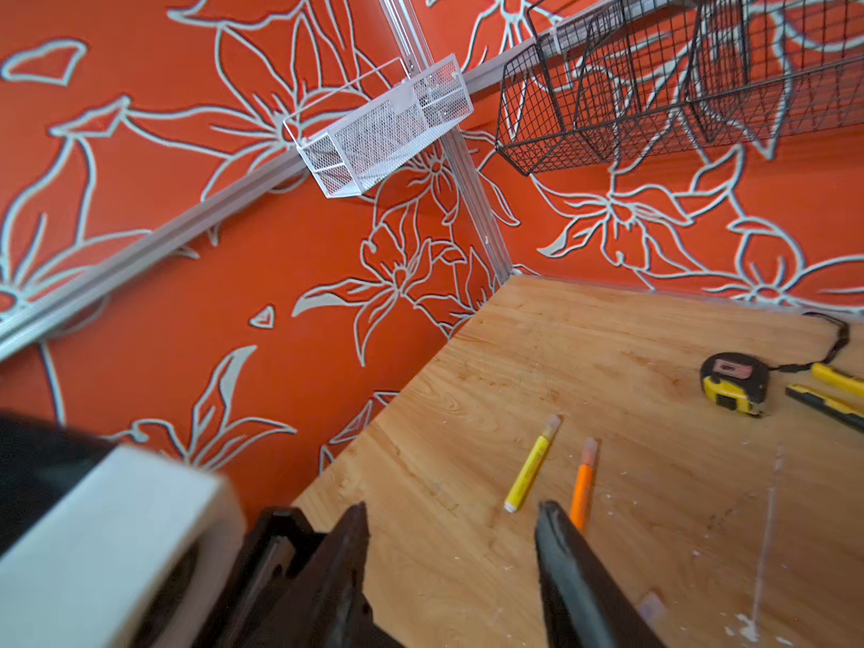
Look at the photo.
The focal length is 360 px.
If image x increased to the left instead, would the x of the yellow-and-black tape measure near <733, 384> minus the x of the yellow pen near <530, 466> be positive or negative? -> negative
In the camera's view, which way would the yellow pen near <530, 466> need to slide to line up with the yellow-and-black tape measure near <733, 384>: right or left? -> right
